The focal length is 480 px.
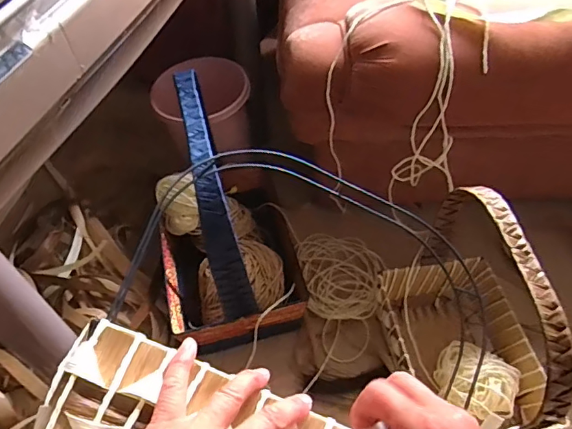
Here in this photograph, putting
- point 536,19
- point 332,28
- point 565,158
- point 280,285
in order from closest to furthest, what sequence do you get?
point 536,19 < point 332,28 < point 280,285 < point 565,158

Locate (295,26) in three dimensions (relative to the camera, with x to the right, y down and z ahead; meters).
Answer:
(0.018, -0.378, 0.983)

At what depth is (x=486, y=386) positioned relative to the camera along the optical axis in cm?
86.2

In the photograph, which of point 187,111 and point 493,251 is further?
point 493,251

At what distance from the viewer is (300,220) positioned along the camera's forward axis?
1.254 m

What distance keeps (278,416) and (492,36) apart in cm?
73.3

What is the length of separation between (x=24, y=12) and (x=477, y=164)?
1013 mm

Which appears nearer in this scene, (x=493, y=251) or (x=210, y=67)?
(x=493, y=251)

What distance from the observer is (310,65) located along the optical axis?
857 mm

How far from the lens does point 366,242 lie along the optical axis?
1.224m

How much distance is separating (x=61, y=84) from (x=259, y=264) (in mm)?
559

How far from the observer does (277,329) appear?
1.096m

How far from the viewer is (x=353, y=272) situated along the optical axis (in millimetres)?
1139

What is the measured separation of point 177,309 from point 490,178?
0.809m

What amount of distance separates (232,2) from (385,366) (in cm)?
91.2

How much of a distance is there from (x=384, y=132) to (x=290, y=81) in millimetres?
201

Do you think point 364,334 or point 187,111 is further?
point 364,334

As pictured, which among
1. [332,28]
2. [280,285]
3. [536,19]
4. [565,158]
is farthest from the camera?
[565,158]

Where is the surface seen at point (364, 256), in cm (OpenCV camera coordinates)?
(19.0, 10.2, 116.7)

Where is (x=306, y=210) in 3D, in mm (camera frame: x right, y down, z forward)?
(54, -9, 1250)

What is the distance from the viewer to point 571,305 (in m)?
1.190

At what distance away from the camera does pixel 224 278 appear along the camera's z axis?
2.581 feet

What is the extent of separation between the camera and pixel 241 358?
1013mm
